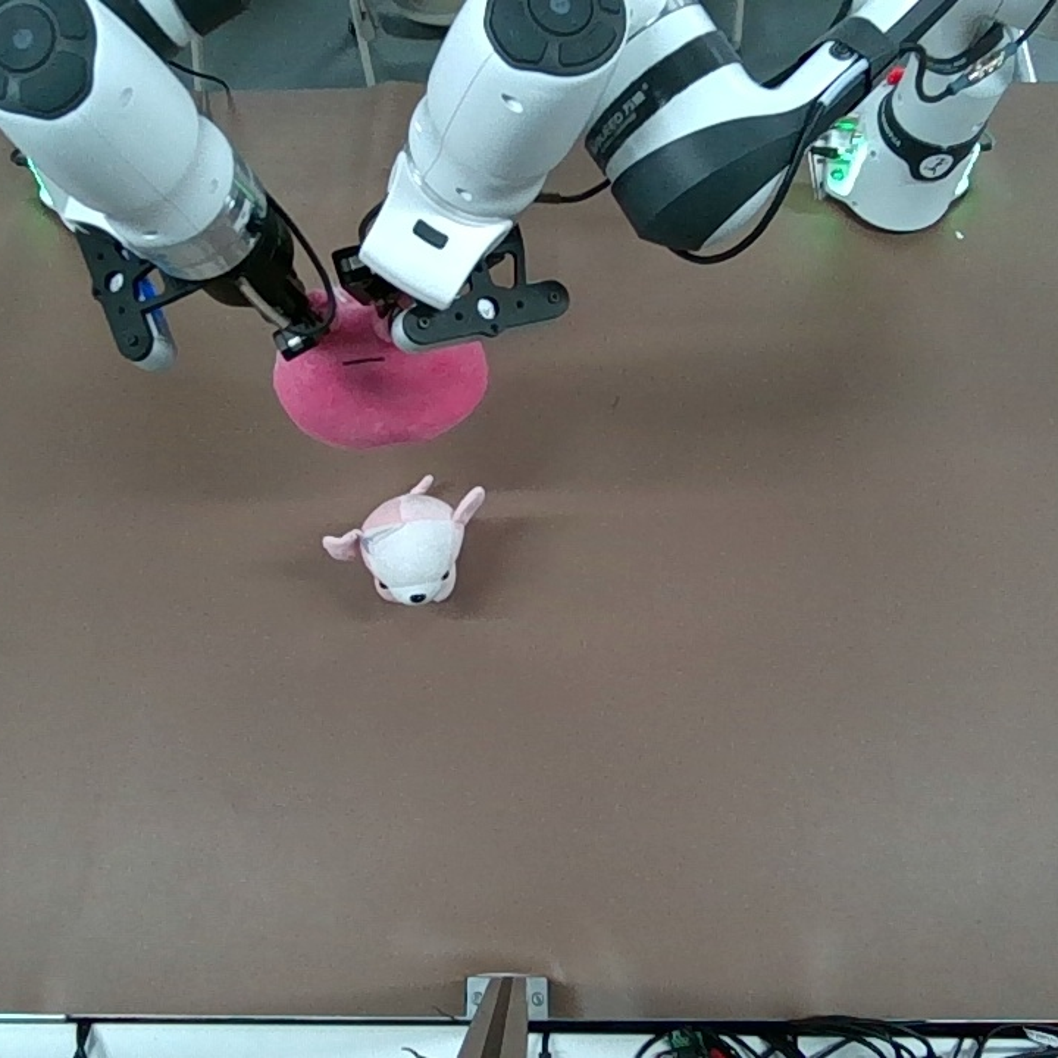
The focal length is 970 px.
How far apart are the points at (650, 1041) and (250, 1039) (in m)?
0.40
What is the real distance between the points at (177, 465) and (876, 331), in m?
0.89
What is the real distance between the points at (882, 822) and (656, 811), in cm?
23.5
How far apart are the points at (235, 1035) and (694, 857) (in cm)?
49.5
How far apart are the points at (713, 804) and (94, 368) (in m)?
0.91
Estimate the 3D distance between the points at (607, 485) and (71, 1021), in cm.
79.9
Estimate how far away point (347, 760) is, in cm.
105.1
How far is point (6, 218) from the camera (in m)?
1.30
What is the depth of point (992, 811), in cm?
101.4
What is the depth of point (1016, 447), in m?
1.17
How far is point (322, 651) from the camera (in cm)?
109.5
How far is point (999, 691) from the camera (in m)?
1.06
